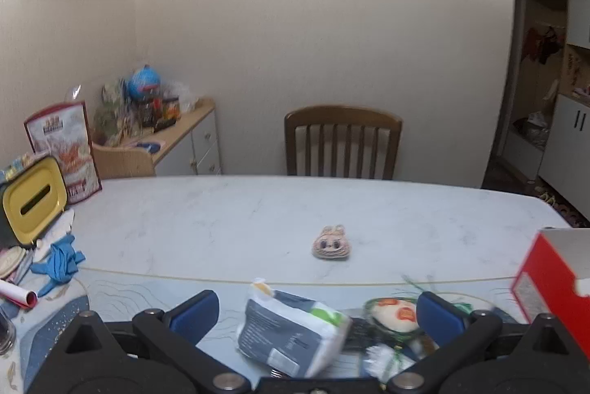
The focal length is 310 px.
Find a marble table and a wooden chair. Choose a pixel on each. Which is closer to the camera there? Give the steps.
Marble table: pixel (245, 221), depth ≈ 51.7 cm
Wooden chair: pixel (343, 140), depth ≈ 120.4 cm
Comparison: 51.7 < 120.4
Answer: marble table
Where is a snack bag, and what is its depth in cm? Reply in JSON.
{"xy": [65, 148], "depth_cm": 47.6}
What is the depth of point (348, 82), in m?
1.140
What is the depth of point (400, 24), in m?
1.004
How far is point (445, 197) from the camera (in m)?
0.611
